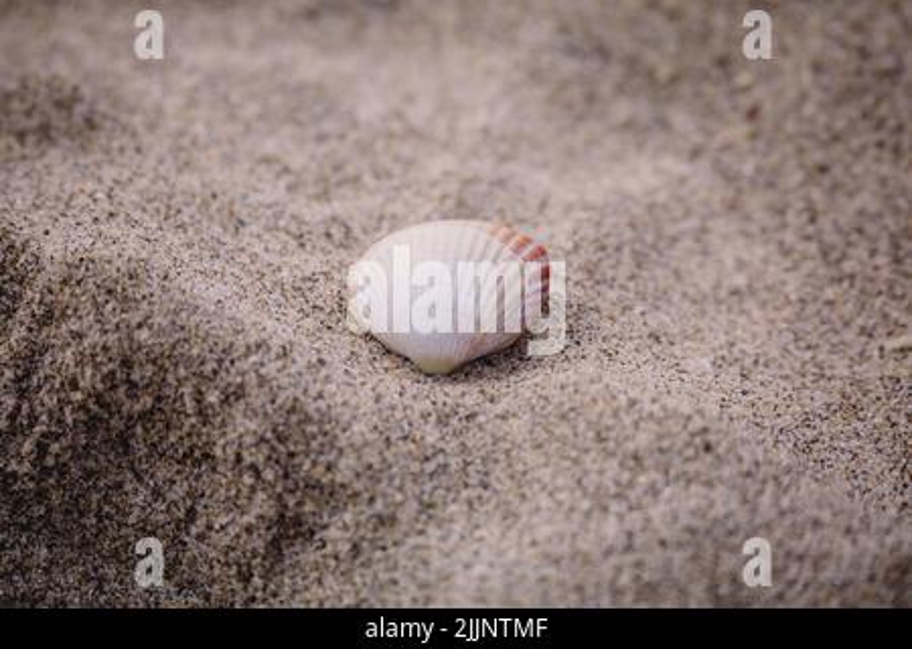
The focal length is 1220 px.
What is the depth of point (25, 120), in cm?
26.0
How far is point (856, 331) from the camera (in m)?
0.237
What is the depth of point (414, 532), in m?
0.188
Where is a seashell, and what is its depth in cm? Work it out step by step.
Location: (448, 291)
Edge pixels: (349, 303), (548, 278)
Size in pixels = √((548 − 349)² + (303 − 278)²) = 201 px
Real size ≈ 3.4 cm
Depth = focal length × real size / size in pixels = 1220 × 3.4 / 201 = 20.6 cm
